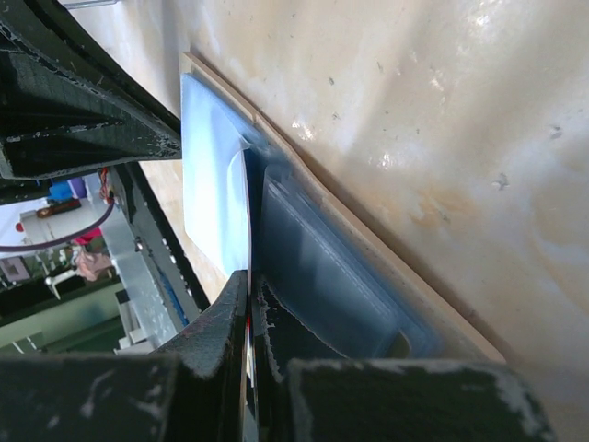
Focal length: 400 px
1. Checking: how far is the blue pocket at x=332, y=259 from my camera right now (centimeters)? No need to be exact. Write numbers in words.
eleven centimetres
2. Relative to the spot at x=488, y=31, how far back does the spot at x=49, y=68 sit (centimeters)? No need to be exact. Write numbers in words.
seven centimetres
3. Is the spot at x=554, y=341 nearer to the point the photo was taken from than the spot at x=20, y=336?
yes
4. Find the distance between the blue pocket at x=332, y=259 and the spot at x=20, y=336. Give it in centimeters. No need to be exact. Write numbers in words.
six hundred centimetres
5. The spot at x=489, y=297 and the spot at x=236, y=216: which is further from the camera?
the spot at x=236, y=216
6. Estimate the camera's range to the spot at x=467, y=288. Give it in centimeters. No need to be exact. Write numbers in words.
nine centimetres
